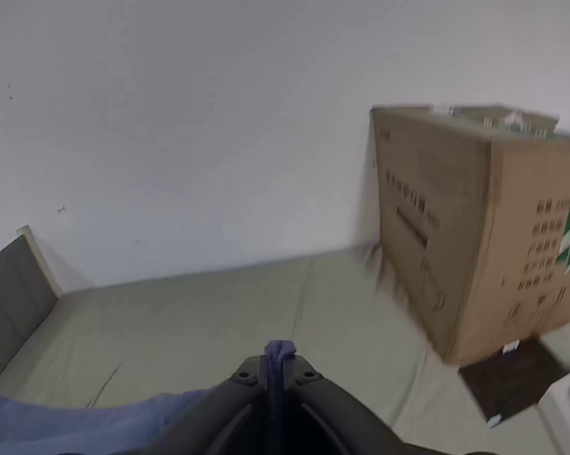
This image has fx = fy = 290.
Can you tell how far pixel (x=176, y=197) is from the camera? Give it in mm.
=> 1021
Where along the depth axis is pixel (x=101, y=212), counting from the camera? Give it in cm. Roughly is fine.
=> 103
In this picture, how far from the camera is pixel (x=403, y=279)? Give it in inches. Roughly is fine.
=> 35
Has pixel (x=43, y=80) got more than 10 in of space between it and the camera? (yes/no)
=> yes
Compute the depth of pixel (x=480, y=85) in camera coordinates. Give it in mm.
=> 860
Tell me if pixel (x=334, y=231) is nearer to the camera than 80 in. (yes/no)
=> yes
